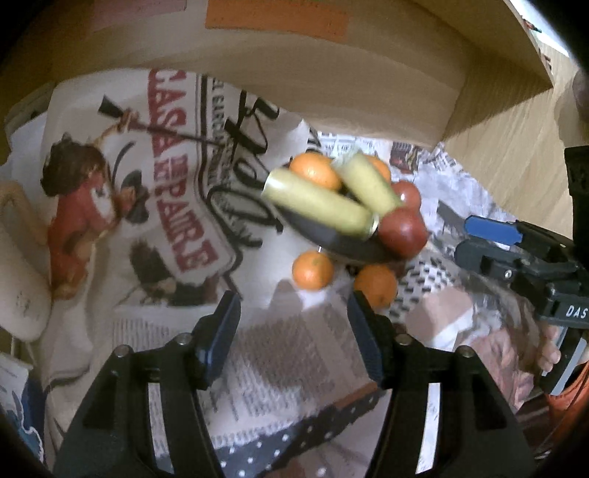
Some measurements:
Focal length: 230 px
If a caption for this image read 'the red tomato @ <404, 233> is on the right, the orange @ <311, 267> is on the left', would the caption contain an error? no
If the red tomato @ <404, 233> had been mistakenly moved to exactly where the orange @ <311, 267> is, which way would it need to go back in the image, right or left? right
